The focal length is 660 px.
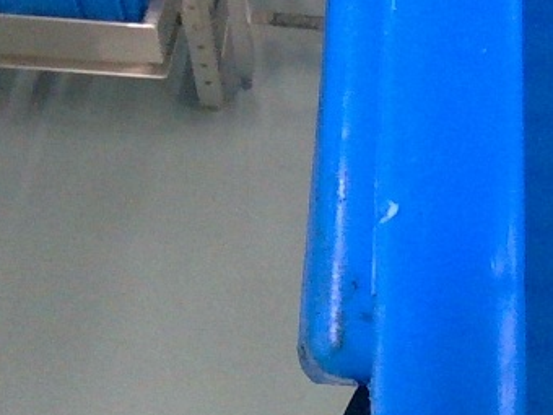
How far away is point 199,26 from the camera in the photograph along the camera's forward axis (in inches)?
48.86

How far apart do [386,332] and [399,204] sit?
0.014 metres

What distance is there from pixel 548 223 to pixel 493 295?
177 mm

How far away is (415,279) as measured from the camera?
0.220 ft

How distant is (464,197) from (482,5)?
0.023 meters

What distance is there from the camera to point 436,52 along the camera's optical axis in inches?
2.84

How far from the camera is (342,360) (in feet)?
0.222

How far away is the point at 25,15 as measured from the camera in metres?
1.113

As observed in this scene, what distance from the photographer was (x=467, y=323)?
0.214 ft

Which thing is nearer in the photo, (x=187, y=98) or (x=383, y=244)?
(x=383, y=244)

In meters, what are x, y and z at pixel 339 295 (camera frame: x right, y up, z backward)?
(0.007, -0.009, -0.068)

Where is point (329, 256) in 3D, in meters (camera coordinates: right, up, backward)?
(0.006, -0.005, -0.071)

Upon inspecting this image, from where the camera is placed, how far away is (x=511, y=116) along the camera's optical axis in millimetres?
70

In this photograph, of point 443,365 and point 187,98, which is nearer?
point 443,365

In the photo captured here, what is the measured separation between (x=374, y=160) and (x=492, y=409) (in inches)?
1.14

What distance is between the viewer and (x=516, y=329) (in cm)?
6.5
